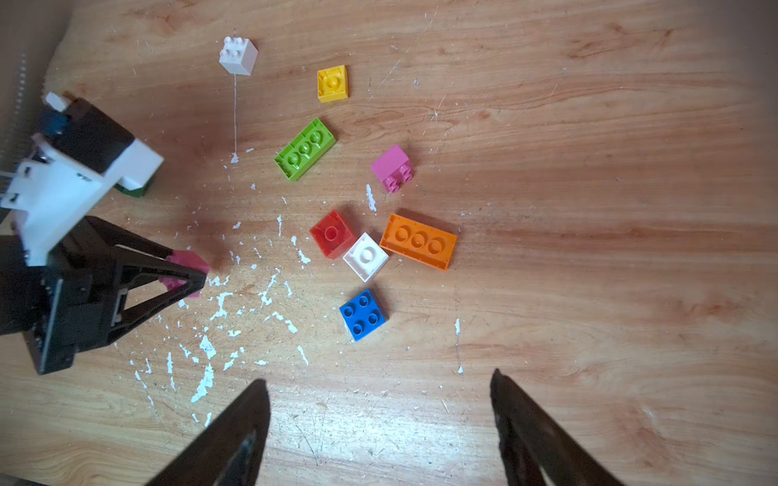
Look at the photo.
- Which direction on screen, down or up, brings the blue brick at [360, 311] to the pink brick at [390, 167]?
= up
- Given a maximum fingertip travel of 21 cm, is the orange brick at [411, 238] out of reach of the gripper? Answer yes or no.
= No.
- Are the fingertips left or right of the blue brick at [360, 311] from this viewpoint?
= right
